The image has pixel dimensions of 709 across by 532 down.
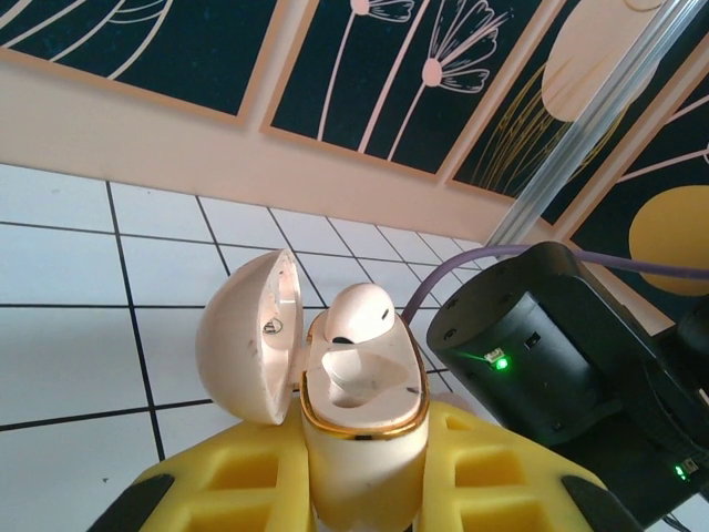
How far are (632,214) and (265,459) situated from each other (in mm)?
862

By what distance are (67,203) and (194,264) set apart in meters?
0.14

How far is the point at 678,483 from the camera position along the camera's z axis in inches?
6.69

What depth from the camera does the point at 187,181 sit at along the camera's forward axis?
20.85 inches

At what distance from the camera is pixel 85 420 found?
0.895 ft

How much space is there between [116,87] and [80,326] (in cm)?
24.9

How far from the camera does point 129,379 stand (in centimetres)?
30.8

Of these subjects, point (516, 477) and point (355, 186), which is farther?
point (355, 186)

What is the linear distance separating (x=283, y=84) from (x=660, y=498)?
1.627ft

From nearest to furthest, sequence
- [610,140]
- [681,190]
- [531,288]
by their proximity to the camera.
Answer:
[531,288] < [681,190] < [610,140]

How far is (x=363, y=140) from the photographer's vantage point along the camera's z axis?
0.61m

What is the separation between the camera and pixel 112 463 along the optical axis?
10.25 inches

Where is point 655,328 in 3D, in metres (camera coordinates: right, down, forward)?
(0.502, 0.100, 0.719)

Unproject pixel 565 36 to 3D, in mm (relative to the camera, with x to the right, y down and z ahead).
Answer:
(323, -353, 658)

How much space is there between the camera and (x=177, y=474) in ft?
0.21

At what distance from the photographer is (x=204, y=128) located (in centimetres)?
49.8

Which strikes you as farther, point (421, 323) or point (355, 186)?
point (355, 186)

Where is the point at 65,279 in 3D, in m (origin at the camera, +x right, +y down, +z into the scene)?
(-0.232, 0.009, 0.352)

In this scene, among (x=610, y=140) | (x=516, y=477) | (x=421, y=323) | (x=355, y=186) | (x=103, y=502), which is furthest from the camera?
(x=610, y=140)

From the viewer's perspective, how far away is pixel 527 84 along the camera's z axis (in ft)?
2.26

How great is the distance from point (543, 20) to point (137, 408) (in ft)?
2.28

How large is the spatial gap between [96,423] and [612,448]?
0.938 ft

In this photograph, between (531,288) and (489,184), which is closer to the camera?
(531,288)
